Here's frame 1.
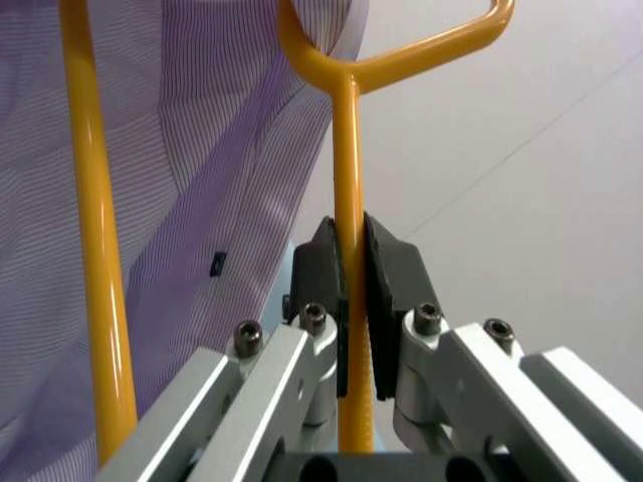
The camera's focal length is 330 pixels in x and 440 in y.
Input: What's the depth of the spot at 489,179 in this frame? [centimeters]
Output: 68.5 cm
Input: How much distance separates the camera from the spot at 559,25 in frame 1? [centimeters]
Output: 75.4 cm
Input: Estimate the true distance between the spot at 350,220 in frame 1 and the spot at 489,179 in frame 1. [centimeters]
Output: 66.7 cm
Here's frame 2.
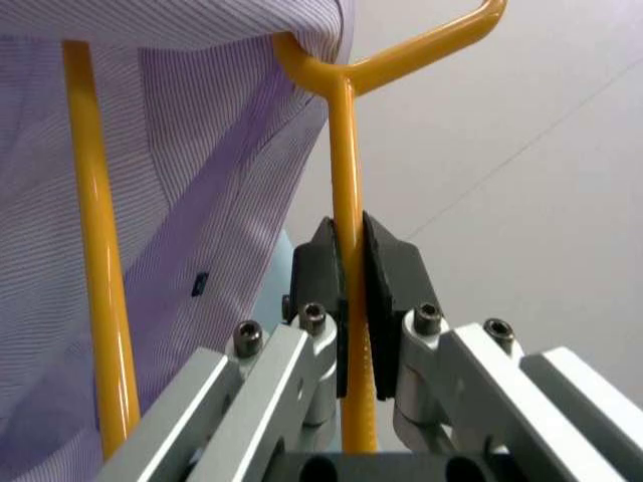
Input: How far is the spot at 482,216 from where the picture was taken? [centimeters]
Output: 67.8 cm
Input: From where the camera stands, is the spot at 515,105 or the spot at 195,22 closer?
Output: The spot at 195,22
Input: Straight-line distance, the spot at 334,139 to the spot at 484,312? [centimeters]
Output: 61.2 cm
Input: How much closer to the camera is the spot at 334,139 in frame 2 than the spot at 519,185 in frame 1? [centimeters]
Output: 54.3 cm
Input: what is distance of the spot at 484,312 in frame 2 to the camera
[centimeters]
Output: 63.8 cm
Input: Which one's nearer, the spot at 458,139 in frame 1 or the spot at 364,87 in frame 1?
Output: The spot at 364,87 in frame 1
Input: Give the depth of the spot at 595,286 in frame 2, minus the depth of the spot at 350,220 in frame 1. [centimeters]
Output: 49.8 cm
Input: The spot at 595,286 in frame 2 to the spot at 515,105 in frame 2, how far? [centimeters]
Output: 33.0 cm
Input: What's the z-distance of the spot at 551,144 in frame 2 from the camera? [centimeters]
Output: 70.6 cm
